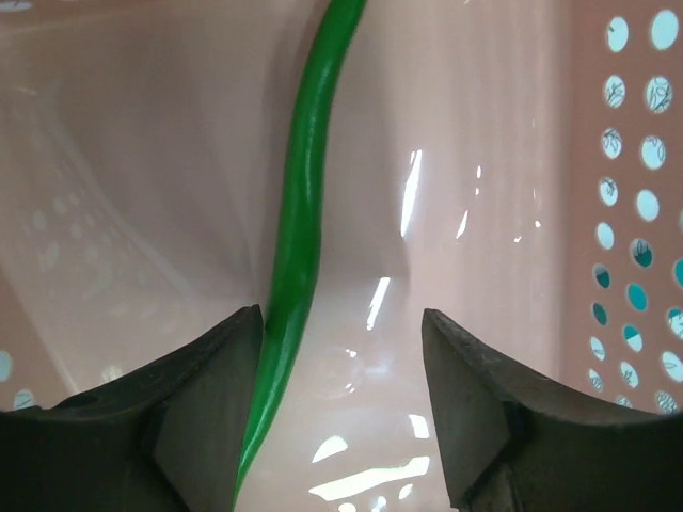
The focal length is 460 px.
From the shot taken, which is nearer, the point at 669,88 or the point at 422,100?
the point at 669,88

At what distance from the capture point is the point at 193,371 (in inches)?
3.56

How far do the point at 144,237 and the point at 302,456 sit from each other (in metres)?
0.112

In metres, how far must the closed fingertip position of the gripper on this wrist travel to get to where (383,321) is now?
0.030

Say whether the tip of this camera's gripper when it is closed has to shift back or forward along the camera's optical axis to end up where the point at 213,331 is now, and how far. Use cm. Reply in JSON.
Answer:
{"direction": "back", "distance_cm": 3.0}

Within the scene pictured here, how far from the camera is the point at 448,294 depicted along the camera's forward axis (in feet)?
0.565

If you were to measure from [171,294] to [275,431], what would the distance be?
0.238 feet

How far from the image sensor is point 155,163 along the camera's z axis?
0.142 meters

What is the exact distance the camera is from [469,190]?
158 mm

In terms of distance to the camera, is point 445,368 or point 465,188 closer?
point 445,368

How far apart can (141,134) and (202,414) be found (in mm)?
90

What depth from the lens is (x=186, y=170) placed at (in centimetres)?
14.4

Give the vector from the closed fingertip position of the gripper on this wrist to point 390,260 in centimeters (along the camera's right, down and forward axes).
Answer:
(1.8, -1.9, 1.5)

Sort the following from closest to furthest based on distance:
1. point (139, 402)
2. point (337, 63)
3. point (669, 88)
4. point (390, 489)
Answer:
point (139, 402) < point (669, 88) < point (337, 63) < point (390, 489)

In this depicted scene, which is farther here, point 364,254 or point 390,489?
point 390,489

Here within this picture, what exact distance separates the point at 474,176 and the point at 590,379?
0.085m

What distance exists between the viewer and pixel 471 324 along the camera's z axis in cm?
17.9

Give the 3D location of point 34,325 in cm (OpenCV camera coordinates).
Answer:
(-10.6, 2.4, 15.8)

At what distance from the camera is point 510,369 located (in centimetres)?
9.3

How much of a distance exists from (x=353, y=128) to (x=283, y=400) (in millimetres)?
108

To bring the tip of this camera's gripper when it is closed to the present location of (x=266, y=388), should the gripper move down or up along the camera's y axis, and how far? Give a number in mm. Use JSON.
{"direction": "down", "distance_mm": 27}

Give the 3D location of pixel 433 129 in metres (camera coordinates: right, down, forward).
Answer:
(0.030, -0.041, 0.148)

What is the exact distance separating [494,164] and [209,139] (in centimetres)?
9.4

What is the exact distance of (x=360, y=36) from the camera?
13.5 cm

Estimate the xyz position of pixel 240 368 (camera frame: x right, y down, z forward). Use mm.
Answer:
(-26, 29, 119)

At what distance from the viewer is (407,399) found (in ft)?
0.620

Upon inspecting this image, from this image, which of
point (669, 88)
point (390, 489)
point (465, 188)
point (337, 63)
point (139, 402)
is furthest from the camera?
point (390, 489)
